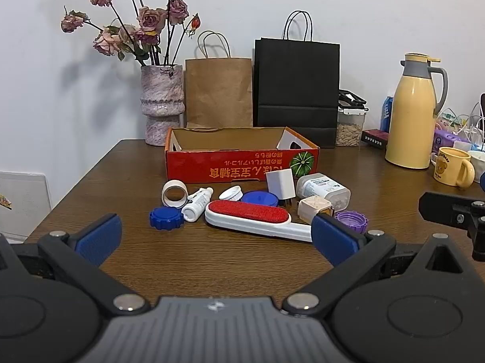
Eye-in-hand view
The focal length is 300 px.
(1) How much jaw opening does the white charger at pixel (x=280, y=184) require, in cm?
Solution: 5.0 cm
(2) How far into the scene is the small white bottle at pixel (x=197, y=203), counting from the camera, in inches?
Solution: 18.3 in
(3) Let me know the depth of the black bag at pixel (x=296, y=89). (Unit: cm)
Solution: 85.4 cm
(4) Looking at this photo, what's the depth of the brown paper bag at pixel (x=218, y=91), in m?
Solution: 0.896 m
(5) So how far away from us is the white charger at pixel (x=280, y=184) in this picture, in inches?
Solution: 19.9 in
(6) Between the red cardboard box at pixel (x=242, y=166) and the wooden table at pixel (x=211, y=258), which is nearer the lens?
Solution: The wooden table
